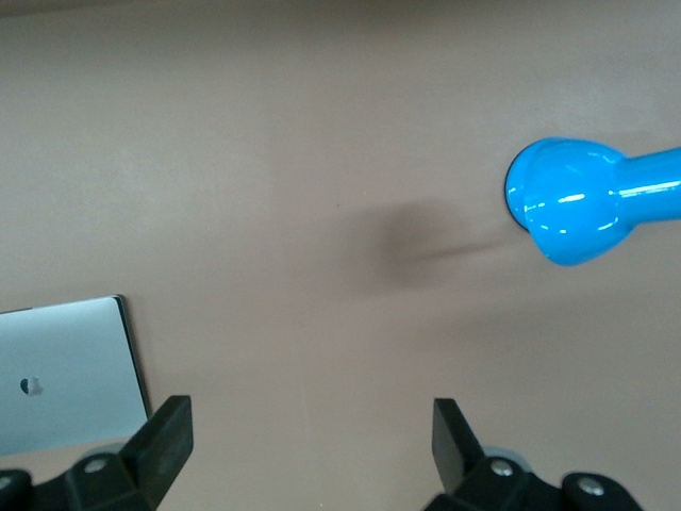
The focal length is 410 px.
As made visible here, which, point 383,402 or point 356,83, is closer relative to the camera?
point 356,83

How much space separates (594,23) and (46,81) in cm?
75.9

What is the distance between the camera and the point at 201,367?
608mm

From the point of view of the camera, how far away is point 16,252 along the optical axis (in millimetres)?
577

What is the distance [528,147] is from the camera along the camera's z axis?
58.6 cm

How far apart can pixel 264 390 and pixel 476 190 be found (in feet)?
1.406

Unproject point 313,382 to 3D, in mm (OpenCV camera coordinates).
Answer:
(-45, 188, 617)

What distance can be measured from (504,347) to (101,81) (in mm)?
689

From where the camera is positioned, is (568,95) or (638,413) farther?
(638,413)

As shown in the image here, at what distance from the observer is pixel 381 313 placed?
608 millimetres

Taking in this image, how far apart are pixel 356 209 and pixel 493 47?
294 millimetres

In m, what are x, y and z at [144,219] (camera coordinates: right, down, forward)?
(-0.281, -0.053, 0.579)

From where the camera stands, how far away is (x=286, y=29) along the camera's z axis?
0.556 m

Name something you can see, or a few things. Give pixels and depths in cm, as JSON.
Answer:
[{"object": "bright blue desk lamp", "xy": [575, 207], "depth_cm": 34.9}]

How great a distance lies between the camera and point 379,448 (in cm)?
63.3

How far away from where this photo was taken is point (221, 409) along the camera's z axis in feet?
2.021

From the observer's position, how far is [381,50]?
1.851ft
